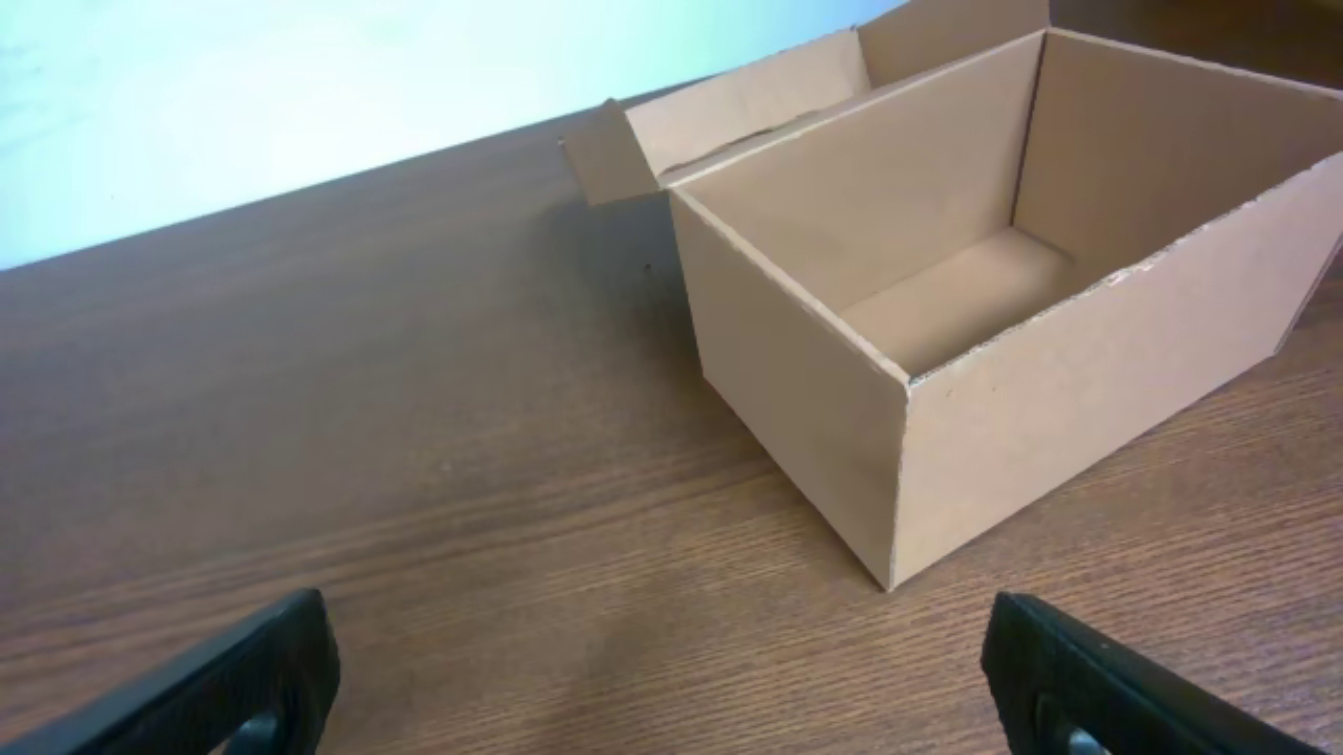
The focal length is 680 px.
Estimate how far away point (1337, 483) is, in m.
0.236
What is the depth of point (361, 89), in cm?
53.7
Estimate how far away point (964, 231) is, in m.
0.350
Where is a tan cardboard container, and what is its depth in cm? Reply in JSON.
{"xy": [1010, 250], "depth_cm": 35.4}
